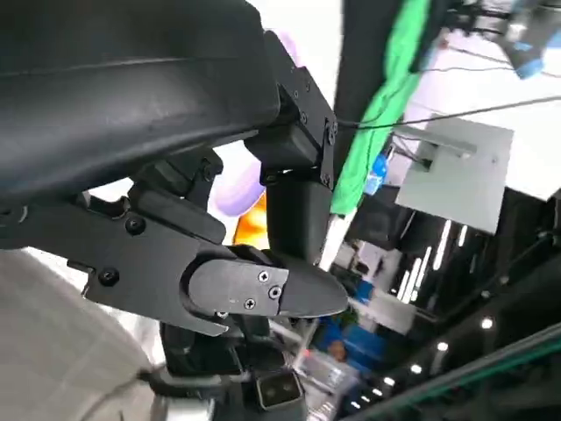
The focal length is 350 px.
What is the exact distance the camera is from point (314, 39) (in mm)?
482

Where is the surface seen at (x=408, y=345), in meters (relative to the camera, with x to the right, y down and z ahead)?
(1.797, 1.957, 5.023)

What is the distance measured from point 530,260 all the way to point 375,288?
89.87 inches

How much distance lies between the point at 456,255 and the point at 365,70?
5026 mm

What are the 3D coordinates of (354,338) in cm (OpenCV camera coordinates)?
(104.0, 189.9, 516.4)

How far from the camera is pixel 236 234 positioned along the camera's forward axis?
1.582 ft

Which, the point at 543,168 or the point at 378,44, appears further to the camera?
the point at 543,168

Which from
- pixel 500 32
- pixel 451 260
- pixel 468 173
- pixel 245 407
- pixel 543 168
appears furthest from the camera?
pixel 451 260

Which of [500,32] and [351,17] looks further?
[500,32]

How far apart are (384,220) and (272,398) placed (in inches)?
70.18

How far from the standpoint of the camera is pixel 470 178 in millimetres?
1250

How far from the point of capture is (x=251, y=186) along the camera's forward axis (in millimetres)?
434

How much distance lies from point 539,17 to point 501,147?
2.007ft

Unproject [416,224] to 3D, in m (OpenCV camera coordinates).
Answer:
(0.769, 0.077, 2.015)

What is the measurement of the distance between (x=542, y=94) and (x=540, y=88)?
34 mm

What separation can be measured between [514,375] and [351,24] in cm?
324.9

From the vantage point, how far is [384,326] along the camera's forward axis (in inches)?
202.83

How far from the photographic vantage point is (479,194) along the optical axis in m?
1.209

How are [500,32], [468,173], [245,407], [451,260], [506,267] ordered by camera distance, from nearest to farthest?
[245,407] → [500,32] → [468,173] → [506,267] → [451,260]

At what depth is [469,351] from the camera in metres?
3.792

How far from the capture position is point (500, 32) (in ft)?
2.872

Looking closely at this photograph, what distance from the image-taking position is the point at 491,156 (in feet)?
4.292

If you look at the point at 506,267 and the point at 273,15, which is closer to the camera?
the point at 273,15
